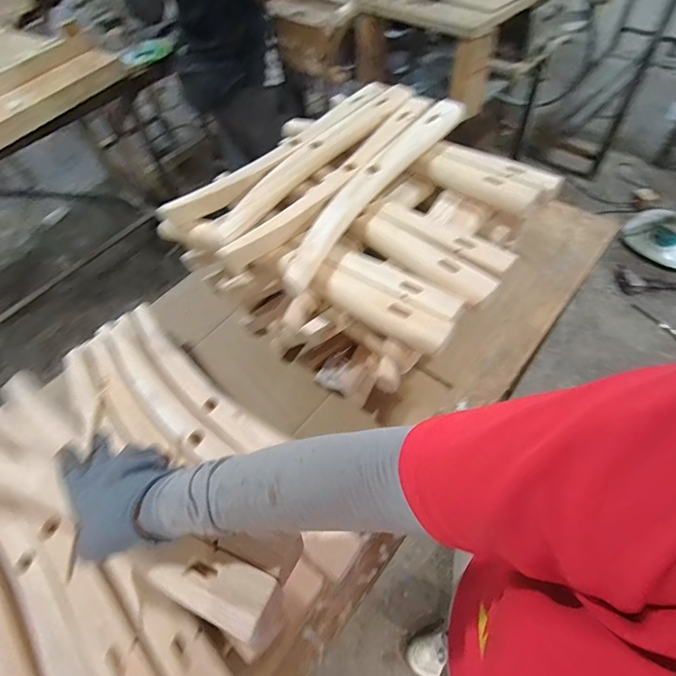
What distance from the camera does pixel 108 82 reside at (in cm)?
142.5

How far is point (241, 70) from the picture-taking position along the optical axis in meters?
1.22

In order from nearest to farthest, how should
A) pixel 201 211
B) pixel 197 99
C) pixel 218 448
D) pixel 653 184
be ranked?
pixel 218 448 → pixel 201 211 → pixel 197 99 → pixel 653 184

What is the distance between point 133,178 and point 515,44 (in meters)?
1.90

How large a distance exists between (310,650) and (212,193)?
0.62 m

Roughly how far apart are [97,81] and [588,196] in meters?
2.21

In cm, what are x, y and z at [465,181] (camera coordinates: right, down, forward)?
(19.7, -24.1, 63.4)

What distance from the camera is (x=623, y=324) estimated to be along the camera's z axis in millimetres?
1603

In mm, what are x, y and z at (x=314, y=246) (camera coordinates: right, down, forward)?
(-31, -117, 523)

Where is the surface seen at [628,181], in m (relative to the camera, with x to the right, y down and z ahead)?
(1.465, -0.791, 2.073)

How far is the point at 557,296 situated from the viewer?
725 millimetres

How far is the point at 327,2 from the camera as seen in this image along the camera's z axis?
135.4cm

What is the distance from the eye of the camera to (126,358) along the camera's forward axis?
0.58 metres

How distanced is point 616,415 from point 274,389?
0.57 metres

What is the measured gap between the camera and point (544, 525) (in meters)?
0.18

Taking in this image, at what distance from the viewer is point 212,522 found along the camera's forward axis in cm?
31.2

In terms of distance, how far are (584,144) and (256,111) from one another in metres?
1.88

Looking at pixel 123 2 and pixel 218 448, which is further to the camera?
pixel 123 2

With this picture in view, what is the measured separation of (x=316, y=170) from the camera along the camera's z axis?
0.66m

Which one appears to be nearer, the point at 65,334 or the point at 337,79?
the point at 337,79

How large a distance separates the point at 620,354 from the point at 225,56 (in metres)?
1.65

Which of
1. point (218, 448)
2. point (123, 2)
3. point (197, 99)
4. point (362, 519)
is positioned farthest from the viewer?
point (123, 2)

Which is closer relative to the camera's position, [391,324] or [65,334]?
[391,324]
